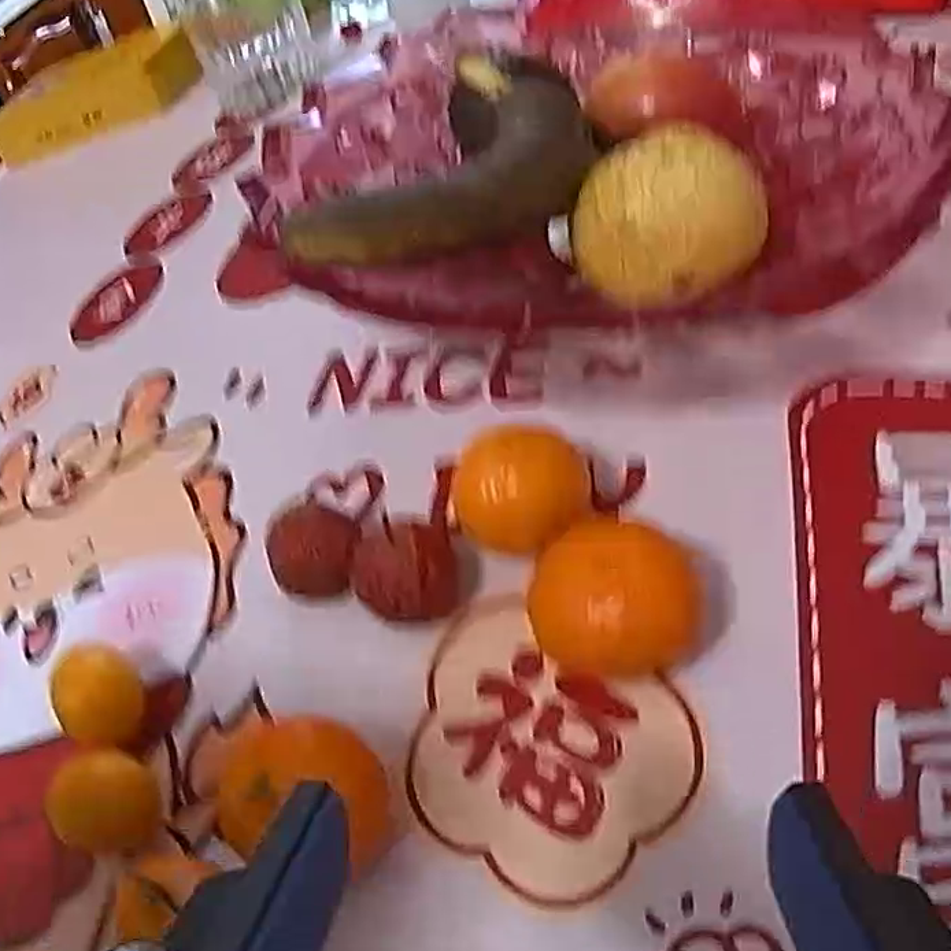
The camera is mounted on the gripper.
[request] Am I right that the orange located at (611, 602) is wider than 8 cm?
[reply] nope
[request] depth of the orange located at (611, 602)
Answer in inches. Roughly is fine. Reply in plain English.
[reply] The orange located at (611, 602) lies at roughly 8 in from the camera.
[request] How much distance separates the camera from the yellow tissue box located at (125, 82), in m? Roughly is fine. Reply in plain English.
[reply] The distance between the lens and the yellow tissue box located at (125, 82) is 0.49 m.
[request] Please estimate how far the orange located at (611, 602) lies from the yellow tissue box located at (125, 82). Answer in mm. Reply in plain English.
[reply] Straight-line distance, the orange located at (611, 602) to the yellow tissue box located at (125, 82): 580 mm.
